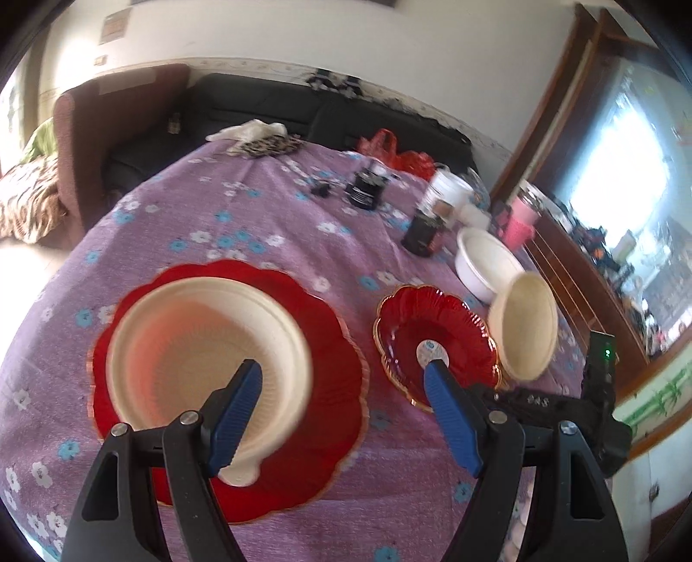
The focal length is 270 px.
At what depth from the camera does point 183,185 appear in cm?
34.6

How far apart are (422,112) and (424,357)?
1718mm

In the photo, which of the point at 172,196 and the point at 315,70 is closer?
the point at 172,196

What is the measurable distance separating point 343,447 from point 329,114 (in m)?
1.503

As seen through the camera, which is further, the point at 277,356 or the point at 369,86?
the point at 369,86

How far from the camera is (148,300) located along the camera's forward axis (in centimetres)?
16.5

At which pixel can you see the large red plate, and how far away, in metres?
(333, 389), 0.175 metres

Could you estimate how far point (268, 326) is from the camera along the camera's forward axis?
199 mm

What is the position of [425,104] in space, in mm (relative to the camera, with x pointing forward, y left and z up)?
(1347, -527, 1215)

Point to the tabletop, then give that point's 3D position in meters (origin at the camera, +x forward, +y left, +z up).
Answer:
(277,203), at (0.392, 0.104, 0.138)

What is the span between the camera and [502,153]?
152.3 centimetres

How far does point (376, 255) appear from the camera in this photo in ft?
1.213

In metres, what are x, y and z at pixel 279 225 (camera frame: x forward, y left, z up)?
(0.347, 0.087, 0.091)

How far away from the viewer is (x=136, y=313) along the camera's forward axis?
6.09 inches

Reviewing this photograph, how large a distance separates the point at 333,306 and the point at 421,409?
14.0cm

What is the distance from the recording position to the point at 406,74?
1207 mm

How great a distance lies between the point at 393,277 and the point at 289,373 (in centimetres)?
21.5

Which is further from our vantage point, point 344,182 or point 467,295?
point 344,182

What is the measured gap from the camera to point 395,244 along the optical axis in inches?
16.09
